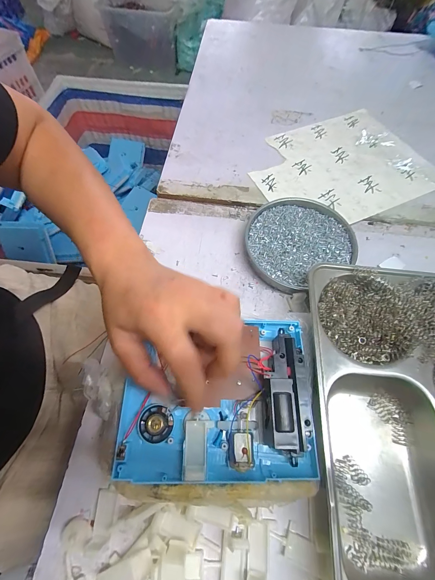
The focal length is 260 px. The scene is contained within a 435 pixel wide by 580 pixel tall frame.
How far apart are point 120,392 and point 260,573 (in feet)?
0.598

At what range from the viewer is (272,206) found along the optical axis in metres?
0.355

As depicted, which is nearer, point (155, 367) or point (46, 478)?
point (155, 367)

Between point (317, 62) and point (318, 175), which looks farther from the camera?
point (317, 62)

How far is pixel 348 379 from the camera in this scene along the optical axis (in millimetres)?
264

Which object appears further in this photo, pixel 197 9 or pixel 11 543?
pixel 197 9

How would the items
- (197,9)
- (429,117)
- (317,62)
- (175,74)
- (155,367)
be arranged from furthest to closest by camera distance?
1. (175,74)
2. (197,9)
3. (317,62)
4. (429,117)
5. (155,367)

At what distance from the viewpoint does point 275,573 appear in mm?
209

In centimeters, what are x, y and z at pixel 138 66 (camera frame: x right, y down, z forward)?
(-52.8, -149.5, 173.6)

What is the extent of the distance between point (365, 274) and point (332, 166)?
223 millimetres

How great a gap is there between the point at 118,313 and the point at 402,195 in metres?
0.427

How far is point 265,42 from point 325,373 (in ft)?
2.307

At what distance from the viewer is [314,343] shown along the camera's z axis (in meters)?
0.252

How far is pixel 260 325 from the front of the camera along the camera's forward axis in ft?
0.856

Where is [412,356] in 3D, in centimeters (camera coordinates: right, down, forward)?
(18.8, 6.4, 25.1)

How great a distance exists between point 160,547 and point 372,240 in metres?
0.406

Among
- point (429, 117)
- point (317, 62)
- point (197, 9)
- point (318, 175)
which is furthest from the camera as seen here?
point (197, 9)

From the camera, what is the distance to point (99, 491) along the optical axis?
22.9 cm

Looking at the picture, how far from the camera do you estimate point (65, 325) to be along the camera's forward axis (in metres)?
0.343

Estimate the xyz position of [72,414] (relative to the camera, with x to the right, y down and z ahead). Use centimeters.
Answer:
(-17.7, 15.1, 31.6)

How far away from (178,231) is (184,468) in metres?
0.277

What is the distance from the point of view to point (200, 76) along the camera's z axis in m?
0.548

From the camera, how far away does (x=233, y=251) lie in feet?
1.138
